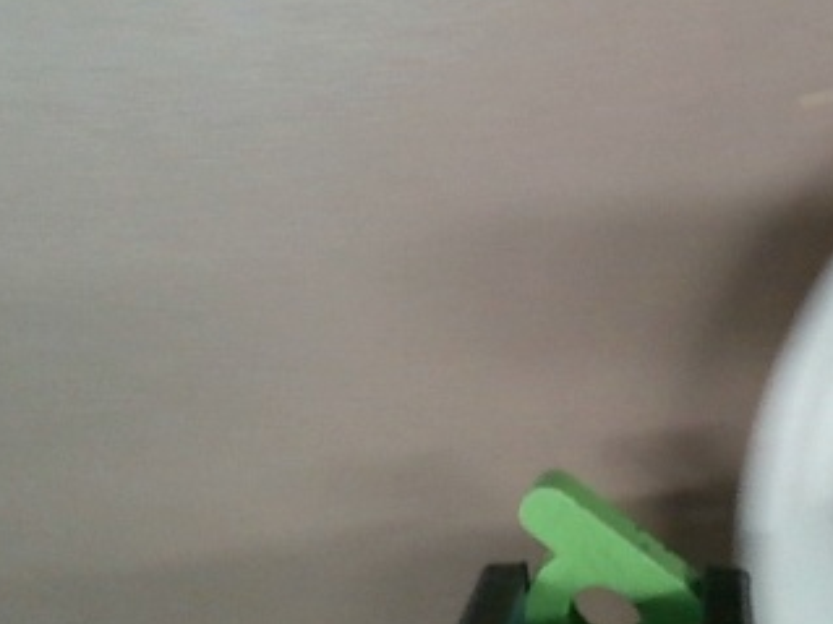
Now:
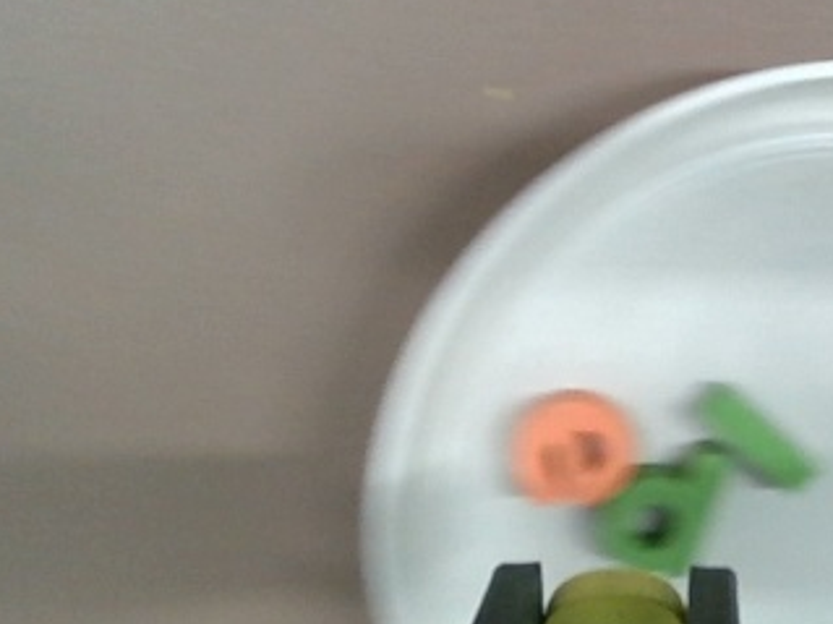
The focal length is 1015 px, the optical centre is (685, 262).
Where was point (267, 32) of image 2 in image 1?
[568, 69]
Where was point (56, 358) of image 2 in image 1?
[381, 450]
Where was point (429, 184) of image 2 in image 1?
[752, 210]
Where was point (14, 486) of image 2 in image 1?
[350, 593]
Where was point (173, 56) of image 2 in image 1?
[475, 108]
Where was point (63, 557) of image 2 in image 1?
out of view
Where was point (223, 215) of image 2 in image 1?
[539, 273]
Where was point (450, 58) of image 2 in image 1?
[761, 69]
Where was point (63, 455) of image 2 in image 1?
[396, 554]
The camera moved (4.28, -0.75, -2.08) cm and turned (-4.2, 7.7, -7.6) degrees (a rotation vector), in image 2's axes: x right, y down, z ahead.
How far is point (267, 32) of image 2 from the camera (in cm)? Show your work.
Match in image 1: (568, 69)
Lens distortion: small
Without the rotation = (568, 69) rotated by (4.2, -7.7, 7.6) degrees = (457, -38)
Disparity in x = 457 - 267 = 190 px
Pixels from centre = 457 - 685 = -228 px
Depth = (focal length * move right - pixels from centre * move ahead) / disparity = (1015 * 4.28 - (-228) * (-2.08)) / 190 = (4344.2 - 474.24) / 190 = 3869.96 / 190 = 20.4 cm
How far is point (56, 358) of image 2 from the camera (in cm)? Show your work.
Match in image 1: (381, 450)
Lens distortion: small
Without the rotation = (381, 450) rotated by (4.2, -7.7, 7.6) degrees = (211, 329)
Disparity in x = 211 - 56 = 155 px
Pixels from centre = 211 - 685 = -474 px
Depth = (focal length * move right - pixels from centre * move ahead) / disparity = (1015 * 4.28 - (-474) * (-2.08)) / 155 = (4344.2 - 985.92) / 155 = 3358.28 / 155 = 21.7 cm
